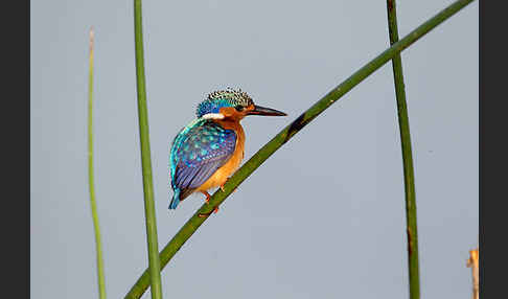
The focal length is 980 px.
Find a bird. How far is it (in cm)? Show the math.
Location: (211, 144)
Opposite edges: (169, 208), (246, 92)
Size in pixels = √((246 - 169)² + (208 - 92)²) = 139 px
Real size ≈ 10.3 cm
Depth = focal length · real size / size in pixels = 980 · 10.3 / 139 = 72.6 cm
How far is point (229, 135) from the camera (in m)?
0.731
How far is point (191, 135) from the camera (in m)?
0.725
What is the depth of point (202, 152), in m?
0.711
